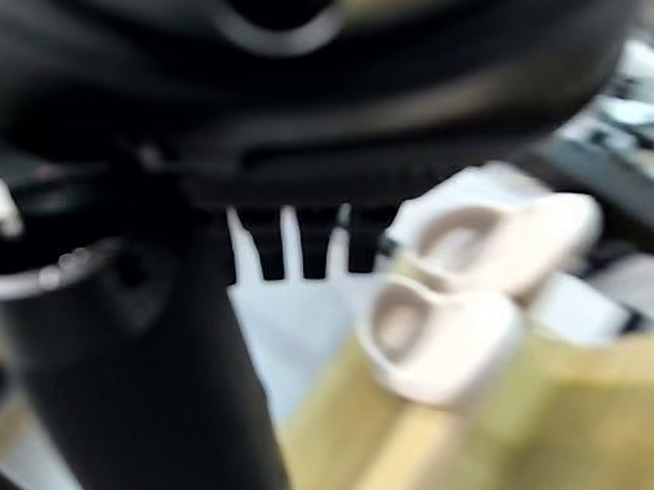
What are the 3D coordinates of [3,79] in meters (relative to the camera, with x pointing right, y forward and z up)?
(-0.037, 0.045, 0.019)

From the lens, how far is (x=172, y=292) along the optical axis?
5.9 centimetres

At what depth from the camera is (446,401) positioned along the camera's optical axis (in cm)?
28.1

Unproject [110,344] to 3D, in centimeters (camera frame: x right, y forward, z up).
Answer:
(-3.2, 5.5, -1.5)

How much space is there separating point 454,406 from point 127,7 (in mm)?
299

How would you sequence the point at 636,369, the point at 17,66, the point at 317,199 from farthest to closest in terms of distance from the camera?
the point at 636,369, the point at 317,199, the point at 17,66

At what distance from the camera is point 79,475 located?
6.5 cm

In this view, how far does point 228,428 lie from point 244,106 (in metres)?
0.058

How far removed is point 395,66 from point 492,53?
0.038 ft

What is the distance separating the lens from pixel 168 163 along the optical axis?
0.057m

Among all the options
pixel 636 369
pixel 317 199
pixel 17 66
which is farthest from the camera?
pixel 636 369

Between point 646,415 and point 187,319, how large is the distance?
1.447 ft

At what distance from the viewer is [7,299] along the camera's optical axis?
0.049 meters

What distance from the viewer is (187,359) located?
0.206 feet

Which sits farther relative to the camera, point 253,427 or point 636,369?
point 636,369

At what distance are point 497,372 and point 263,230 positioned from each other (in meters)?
0.224

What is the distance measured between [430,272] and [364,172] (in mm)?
355

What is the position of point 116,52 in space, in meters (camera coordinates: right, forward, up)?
(-0.023, 0.043, 0.021)

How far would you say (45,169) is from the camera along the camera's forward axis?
5.4cm

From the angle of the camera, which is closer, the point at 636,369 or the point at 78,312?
the point at 78,312

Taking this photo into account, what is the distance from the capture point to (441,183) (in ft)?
0.209

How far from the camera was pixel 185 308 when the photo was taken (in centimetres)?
6.2

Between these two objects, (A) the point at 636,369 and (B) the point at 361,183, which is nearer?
(B) the point at 361,183
